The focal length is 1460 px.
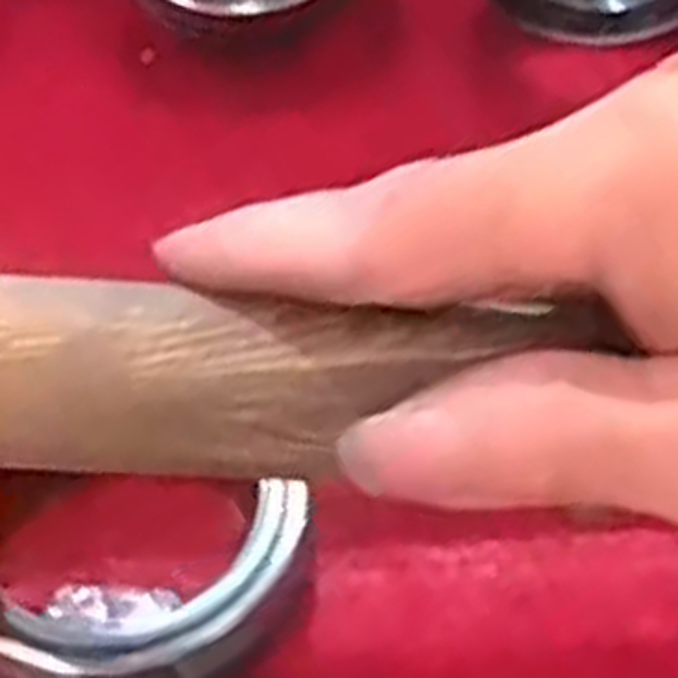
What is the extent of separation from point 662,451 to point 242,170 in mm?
187

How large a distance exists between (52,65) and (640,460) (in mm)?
238

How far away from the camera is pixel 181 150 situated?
354 mm

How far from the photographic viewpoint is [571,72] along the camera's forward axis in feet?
1.195

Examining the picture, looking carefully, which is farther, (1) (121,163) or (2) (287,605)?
(1) (121,163)

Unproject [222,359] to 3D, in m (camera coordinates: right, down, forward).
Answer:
(-0.017, 0.003, 0.208)

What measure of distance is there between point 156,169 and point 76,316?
0.146m

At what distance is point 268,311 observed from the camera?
211 millimetres

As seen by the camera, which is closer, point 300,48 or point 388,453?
point 388,453

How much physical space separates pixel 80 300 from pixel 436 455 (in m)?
0.057

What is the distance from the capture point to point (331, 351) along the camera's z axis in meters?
0.208

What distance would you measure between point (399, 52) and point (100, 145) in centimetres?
7.8

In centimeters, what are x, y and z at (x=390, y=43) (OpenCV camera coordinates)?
(1.3, -7.5, 36.8)

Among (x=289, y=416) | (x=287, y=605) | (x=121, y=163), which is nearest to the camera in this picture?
(x=289, y=416)

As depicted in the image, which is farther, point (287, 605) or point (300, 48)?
point (300, 48)

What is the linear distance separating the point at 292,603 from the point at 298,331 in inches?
3.24

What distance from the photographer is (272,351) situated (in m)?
0.208

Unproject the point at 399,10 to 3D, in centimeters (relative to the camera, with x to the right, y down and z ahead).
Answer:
(1.6, -8.4, 37.2)

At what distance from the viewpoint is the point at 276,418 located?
0.209 metres

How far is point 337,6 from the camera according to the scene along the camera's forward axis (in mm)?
378

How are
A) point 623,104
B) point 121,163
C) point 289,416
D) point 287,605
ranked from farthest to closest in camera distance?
point 121,163 > point 287,605 > point 289,416 > point 623,104

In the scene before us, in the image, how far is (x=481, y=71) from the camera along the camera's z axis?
0.361 m

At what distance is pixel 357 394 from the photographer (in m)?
0.207
